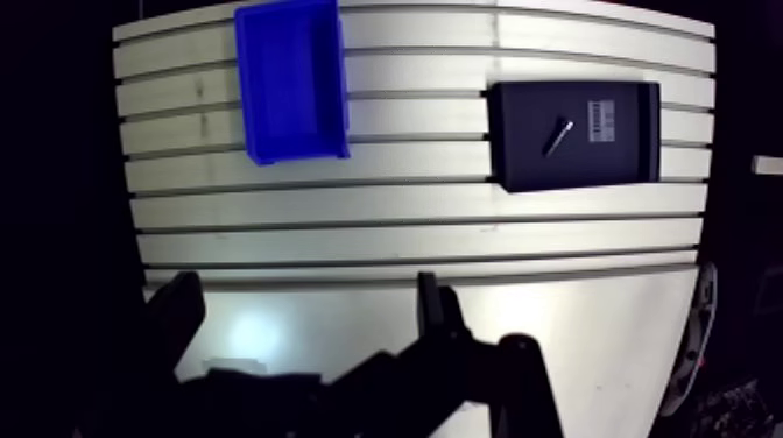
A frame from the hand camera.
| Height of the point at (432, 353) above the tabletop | 41.0 centimeters. |
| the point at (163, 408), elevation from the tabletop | 43.8 centimeters. |
